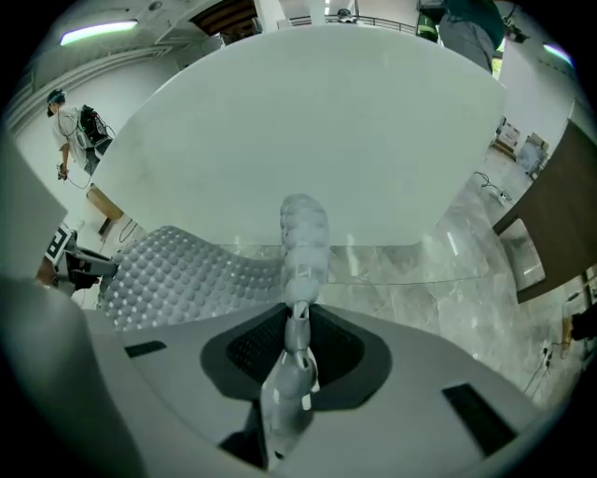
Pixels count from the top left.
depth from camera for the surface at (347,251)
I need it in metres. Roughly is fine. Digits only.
0.51

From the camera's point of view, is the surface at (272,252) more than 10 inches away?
yep

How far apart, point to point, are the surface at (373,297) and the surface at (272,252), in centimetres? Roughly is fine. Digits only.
40

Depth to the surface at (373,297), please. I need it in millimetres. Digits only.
407

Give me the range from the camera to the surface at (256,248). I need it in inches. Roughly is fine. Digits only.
22

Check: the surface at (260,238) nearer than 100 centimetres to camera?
yep

